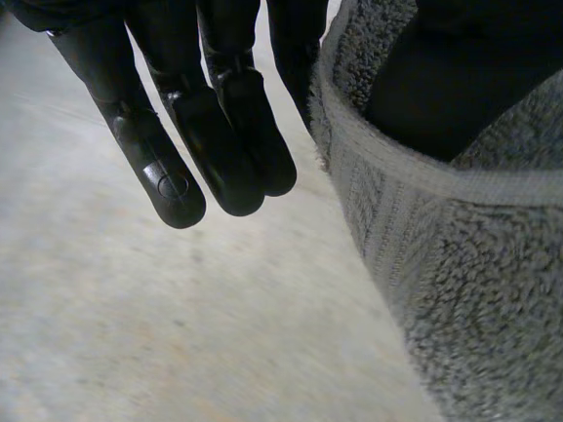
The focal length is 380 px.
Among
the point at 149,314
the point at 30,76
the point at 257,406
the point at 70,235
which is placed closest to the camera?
the point at 257,406

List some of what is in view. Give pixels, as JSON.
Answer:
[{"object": "towel", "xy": [494, 302]}]

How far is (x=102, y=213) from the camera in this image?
704mm

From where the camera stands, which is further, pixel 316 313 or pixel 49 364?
pixel 49 364

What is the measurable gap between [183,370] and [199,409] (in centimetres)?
5.8

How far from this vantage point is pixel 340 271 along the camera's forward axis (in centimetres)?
52.1

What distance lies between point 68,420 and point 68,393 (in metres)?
0.04

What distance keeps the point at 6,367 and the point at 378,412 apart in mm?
619

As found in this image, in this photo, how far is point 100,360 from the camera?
1.938 feet

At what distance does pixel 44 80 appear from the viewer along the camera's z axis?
914 millimetres

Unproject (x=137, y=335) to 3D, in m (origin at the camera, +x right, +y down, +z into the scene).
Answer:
(-0.223, 0.193, 0.586)

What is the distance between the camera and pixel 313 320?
50.7 cm

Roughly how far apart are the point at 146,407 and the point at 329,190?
1.344 feet

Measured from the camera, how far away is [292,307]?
524 mm

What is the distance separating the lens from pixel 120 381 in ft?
1.86

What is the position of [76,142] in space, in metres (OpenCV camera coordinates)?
(-0.430, -0.143, 0.800)

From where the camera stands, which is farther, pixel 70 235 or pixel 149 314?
pixel 70 235

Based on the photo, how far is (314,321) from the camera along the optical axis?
0.51 m
